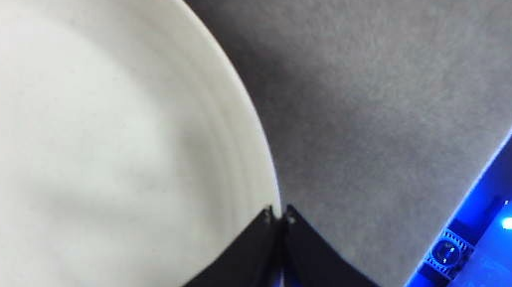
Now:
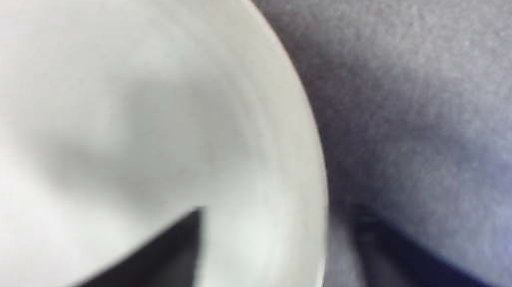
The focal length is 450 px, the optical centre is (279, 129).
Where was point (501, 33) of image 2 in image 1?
[419, 50]
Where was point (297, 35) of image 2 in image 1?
[305, 48]
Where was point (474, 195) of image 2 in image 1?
[406, 140]
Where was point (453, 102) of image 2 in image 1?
[394, 88]
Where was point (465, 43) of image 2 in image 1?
[400, 55]
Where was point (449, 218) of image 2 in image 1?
[392, 155]
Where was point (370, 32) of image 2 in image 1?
[347, 48]
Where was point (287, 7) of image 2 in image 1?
[300, 32]
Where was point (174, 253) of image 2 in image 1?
on the gripper
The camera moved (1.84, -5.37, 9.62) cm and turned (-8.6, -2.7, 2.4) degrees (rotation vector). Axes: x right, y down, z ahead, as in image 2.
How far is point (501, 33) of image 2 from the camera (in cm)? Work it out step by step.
Same point in image 1: (419, 50)
Lens distortion: small
With the camera's turn undone = (419, 50) rotated by (8.6, 2.7, -2.4) degrees = (444, -31)
Parallax in y = -31 − 33 = -64 px
Pixels from centre = -31 − 129 = -160 px
Depth = (focal length × move down − pixels from centre × move ahead) ÷ parallax = (450 × (-5.37) − (-160) × 9.62) ÷ (-64) = (-2416.5 − (-1539.2)) ÷ (-64) = -877.3 ÷ (-64) = 13.7 cm
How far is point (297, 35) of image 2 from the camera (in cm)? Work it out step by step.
Same point in image 1: (305, 48)
Lens distortion: small
With the camera's turn undone = (305, 48) rotated by (8.6, 2.7, -2.4) degrees = (323, -26)
Parallax in y = -26 − 35 = -61 px
Pixels from centre = -26 − 129 = -155 px
Depth = (focal length × move down − pixels from centre × move ahead) ÷ parallax = (450 × (-5.37) − (-155) × 9.62) ÷ (-61) = (-2416.5 − (-1491.1)) ÷ (-61) = -925.4 ÷ (-61) = 15.2 cm
